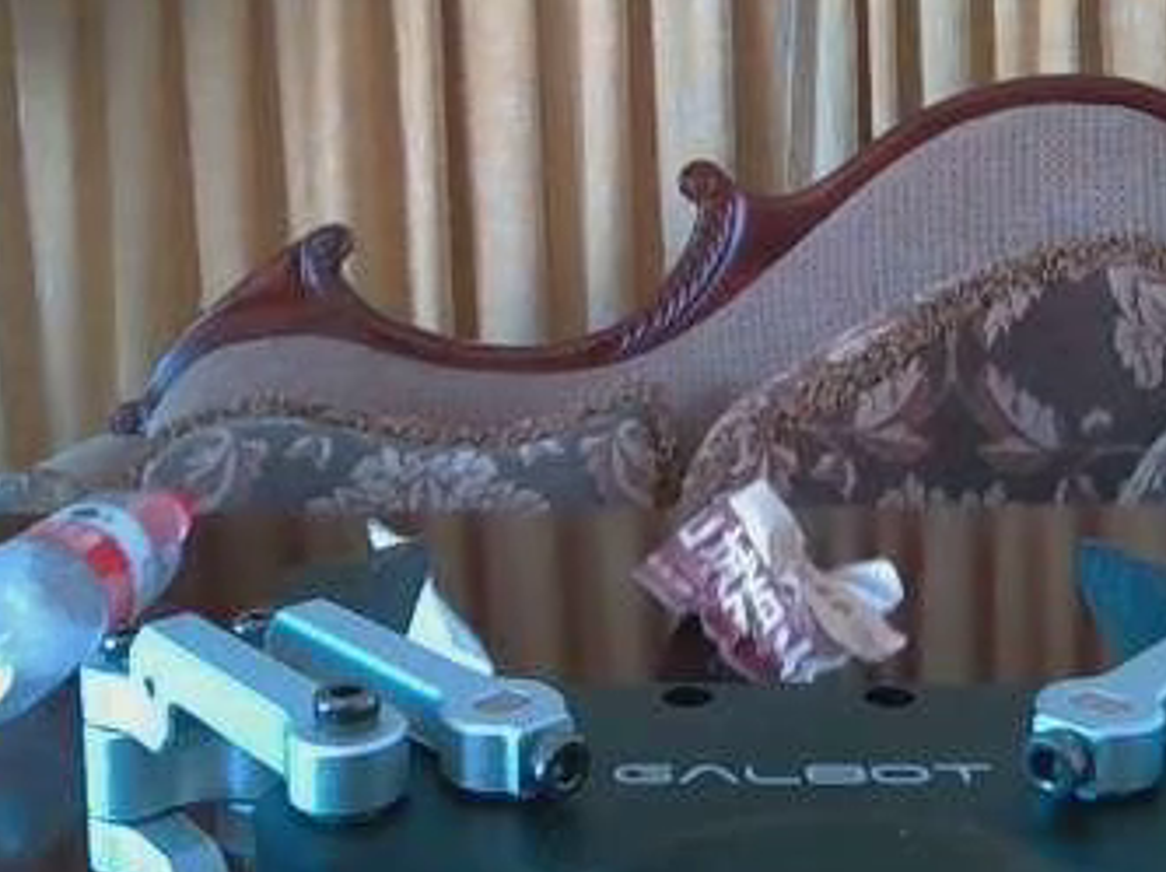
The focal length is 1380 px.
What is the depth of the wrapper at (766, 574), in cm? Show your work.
Actual size ≈ 9.6 cm
Opposite edges: (698, 511), (863, 663)
Apparent size = √((863 − 698)² + (663 − 511)²) = 224 px
Distance from the camera = focal length × actual size / apparent size = 1380 × 9.6 / 224 = 59.1 cm
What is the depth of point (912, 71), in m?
2.527
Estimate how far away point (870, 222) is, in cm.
195.8
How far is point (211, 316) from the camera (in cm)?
204.9
